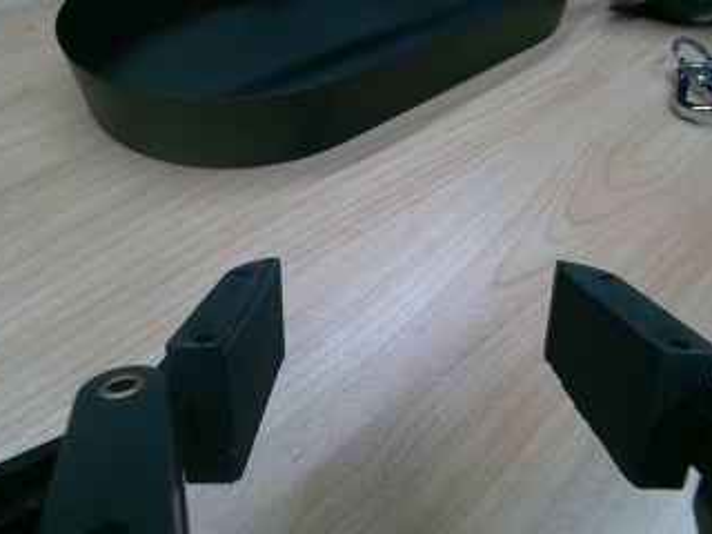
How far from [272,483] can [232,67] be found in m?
0.200

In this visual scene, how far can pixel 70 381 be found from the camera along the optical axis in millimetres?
139

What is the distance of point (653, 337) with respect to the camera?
6.7 centimetres

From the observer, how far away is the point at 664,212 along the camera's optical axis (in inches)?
7.29

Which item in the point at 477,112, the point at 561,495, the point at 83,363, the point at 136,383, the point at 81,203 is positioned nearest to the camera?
the point at 136,383

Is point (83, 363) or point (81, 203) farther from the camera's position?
point (81, 203)

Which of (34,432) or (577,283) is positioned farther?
(34,432)

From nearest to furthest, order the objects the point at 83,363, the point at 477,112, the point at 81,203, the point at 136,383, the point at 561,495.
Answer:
1. the point at 136,383
2. the point at 561,495
3. the point at 83,363
4. the point at 81,203
5. the point at 477,112

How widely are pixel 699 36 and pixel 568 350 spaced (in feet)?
0.971

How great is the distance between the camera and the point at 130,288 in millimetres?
160

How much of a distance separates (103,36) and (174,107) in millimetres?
100

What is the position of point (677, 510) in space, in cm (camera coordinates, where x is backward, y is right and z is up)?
(-11.8, 8.1, -6.1)

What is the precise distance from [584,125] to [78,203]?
0.715 feet

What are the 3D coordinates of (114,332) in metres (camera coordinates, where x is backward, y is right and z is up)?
(-0.149, -0.074, -0.020)

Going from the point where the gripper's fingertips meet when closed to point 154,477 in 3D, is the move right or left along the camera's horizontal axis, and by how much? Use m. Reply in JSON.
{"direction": "left", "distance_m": 0.034}

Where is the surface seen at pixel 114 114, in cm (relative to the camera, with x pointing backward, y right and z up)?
(-19.1, -9.5, 6.0)

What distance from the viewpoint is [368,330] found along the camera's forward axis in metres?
0.151

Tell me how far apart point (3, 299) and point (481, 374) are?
0.499ft

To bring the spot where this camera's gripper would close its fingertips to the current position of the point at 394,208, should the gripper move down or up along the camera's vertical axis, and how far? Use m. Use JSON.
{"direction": "up", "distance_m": 0.030}

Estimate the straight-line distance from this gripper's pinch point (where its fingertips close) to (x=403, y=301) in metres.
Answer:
0.045

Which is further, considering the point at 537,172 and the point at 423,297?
the point at 537,172

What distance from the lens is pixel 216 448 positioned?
0.072m

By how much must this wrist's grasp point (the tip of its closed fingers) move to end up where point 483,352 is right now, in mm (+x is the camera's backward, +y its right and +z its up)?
(-33, 26, -19)

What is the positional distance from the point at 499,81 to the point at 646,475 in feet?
0.714

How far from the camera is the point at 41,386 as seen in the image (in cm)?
13.8

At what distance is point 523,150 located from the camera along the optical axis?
209 mm

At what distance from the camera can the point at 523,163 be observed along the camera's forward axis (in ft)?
0.666
